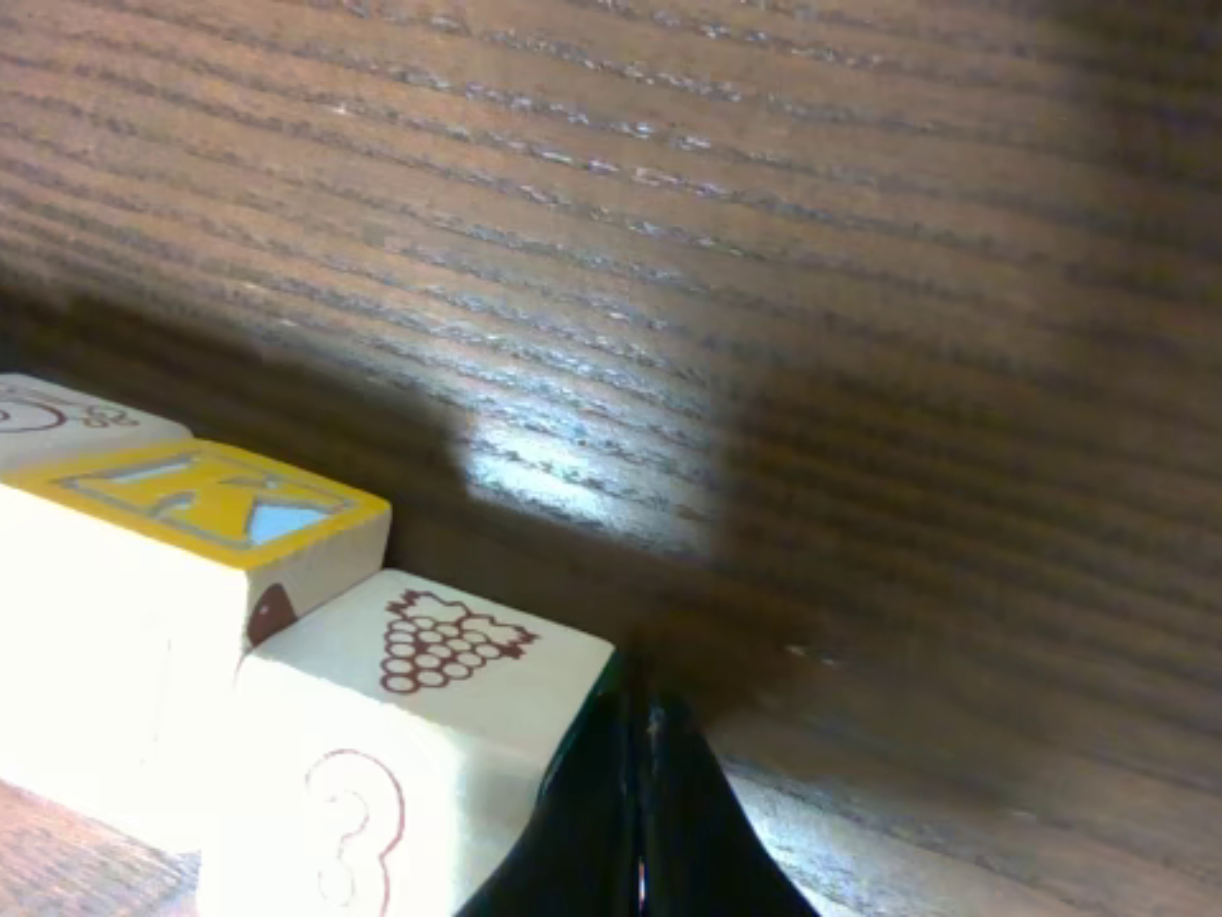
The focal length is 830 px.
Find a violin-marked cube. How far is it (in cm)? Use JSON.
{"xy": [174, 546], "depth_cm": 7.6}
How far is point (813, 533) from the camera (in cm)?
9.2
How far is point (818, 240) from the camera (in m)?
0.09
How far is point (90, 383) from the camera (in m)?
0.11
